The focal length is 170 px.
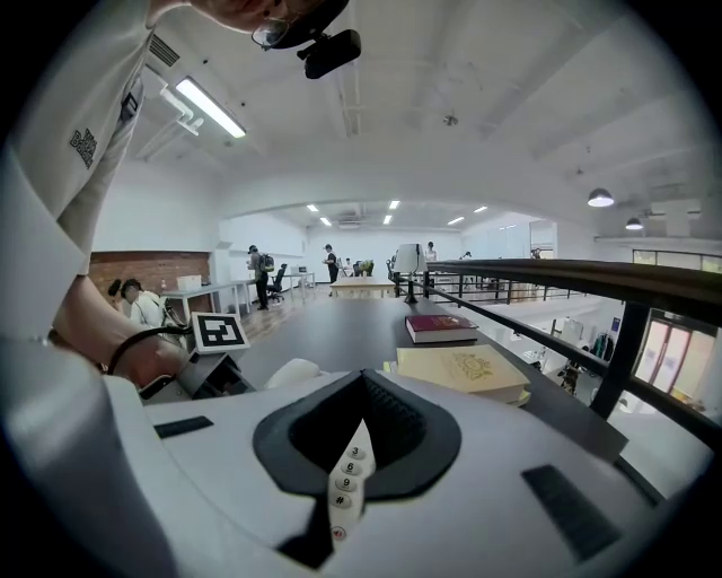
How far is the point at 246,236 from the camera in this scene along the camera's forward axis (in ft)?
12.76

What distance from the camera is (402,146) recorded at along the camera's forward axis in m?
2.48

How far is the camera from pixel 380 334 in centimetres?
59.7

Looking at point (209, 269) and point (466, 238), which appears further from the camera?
point (466, 238)

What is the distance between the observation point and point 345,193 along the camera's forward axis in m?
2.71

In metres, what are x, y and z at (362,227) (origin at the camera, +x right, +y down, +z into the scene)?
(-0.072, -1.910, 5.190)

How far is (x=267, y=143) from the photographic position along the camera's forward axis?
2.35 metres

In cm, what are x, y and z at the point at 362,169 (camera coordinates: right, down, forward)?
(-4.0, -204.6, 261.1)

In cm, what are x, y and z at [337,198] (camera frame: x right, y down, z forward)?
(-46.8, -155.6, 273.1)

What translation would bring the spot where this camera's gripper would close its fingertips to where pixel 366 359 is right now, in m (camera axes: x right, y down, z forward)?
(0.010, 0.138, 0.332)

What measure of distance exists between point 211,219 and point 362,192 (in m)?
3.05

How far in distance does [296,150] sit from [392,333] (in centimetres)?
359.7

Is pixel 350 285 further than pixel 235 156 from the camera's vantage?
No

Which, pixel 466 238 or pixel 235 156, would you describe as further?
pixel 466 238

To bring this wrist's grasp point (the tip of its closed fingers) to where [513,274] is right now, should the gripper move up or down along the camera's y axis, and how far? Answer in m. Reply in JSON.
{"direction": "up", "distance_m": 0.099}

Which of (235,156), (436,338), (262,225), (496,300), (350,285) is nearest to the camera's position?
(436,338)

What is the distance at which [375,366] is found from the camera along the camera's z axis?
1.327ft

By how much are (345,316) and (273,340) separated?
1.183 feet

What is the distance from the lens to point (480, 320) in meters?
3.04

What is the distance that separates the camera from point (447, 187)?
263.1 centimetres

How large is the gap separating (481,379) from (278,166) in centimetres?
385.2

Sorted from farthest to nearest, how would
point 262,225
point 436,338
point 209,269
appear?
point 262,225
point 209,269
point 436,338

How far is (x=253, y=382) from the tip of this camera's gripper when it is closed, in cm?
36.6

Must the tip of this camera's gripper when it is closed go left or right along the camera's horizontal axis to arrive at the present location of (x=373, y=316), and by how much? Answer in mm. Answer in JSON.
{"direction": "right", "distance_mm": 50}

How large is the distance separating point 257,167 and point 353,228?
3173mm

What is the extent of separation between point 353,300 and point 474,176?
332.5cm

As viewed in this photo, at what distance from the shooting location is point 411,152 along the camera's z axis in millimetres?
2507
